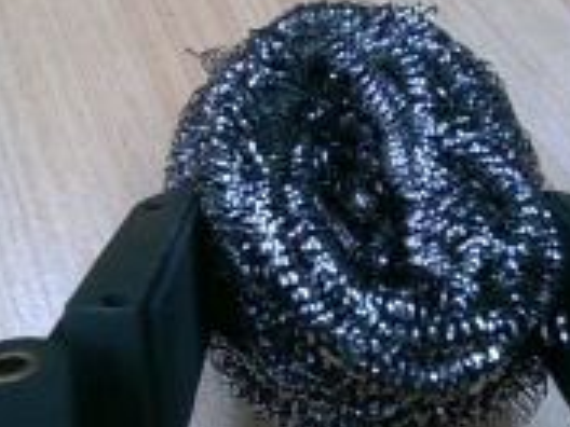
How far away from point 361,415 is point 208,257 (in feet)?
0.09

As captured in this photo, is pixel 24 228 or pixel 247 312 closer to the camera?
pixel 247 312

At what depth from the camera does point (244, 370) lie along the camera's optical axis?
93 millimetres

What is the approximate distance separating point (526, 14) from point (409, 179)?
8.5cm

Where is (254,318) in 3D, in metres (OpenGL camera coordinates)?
(-0.004, -0.013, -0.087)

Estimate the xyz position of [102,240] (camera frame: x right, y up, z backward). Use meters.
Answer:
(-0.035, -0.005, -0.137)

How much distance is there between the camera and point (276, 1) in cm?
16.1

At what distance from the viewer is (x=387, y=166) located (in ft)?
0.29

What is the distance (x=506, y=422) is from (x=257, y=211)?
2.15 inches

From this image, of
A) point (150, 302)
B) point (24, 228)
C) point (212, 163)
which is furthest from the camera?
point (24, 228)

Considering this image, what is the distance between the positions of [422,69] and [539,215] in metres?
0.03

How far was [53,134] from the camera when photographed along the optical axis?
150mm

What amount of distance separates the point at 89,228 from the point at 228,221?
0.06 metres

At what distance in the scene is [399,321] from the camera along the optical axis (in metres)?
0.08

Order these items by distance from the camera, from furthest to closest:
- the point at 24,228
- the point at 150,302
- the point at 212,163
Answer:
the point at 24,228, the point at 212,163, the point at 150,302

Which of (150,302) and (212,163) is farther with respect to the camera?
(212,163)

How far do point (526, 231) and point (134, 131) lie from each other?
0.09m

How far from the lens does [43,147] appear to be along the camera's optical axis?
14.9 cm

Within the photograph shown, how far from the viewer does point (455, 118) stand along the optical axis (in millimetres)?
92

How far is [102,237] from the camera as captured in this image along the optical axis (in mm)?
138

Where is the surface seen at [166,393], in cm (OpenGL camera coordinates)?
(-1.2, -1.9, -7.5)

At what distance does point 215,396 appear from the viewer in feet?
0.40

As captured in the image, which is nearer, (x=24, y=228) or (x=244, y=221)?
(x=244, y=221)
